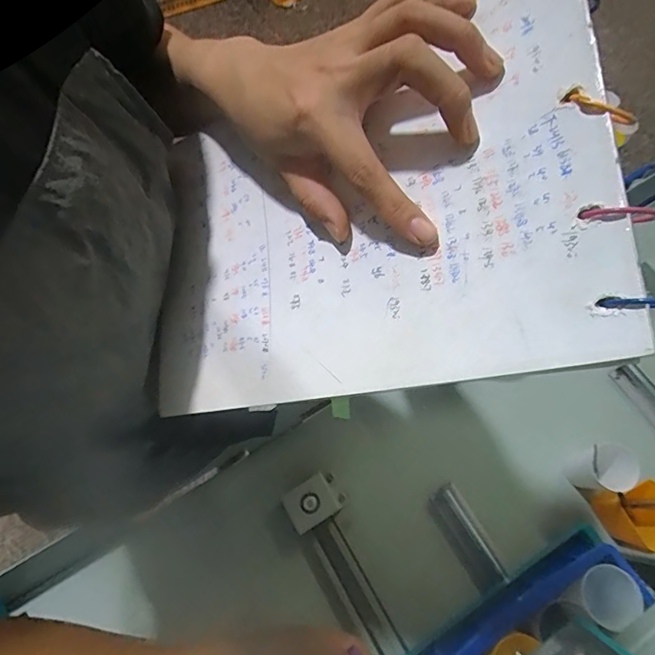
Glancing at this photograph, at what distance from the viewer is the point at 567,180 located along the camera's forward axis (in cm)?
18.1

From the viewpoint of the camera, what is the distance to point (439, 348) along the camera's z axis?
0.681 feet

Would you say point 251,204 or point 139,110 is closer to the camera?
point 139,110

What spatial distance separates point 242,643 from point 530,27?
40.3 cm

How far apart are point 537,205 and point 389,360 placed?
9.6 centimetres

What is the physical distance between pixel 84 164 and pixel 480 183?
19.1cm

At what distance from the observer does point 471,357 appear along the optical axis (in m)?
0.199

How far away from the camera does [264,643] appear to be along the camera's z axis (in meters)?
0.316

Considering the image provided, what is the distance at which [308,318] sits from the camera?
260 millimetres

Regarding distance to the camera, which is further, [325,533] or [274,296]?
[325,533]

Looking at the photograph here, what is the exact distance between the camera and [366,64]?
0.207 meters

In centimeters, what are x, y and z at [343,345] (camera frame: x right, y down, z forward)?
(0.9, 1.0, 24.3)

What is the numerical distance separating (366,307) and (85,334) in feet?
0.475

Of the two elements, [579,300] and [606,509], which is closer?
[579,300]

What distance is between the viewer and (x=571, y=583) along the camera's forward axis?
1.604 ft

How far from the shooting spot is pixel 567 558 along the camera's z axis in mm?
533

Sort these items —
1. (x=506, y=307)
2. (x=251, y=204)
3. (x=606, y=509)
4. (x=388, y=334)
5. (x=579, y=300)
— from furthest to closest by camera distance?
(x=606, y=509)
(x=251, y=204)
(x=388, y=334)
(x=506, y=307)
(x=579, y=300)

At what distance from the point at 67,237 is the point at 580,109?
0.237m

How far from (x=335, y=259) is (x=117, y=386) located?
145 mm

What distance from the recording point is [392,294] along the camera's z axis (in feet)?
0.747

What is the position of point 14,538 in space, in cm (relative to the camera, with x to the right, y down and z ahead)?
(-35.0, 23.9, 52.7)

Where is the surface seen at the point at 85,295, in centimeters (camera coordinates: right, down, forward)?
(-12.2, -1.6, 23.7)

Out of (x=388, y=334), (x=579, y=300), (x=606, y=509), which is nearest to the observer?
(x=579, y=300)
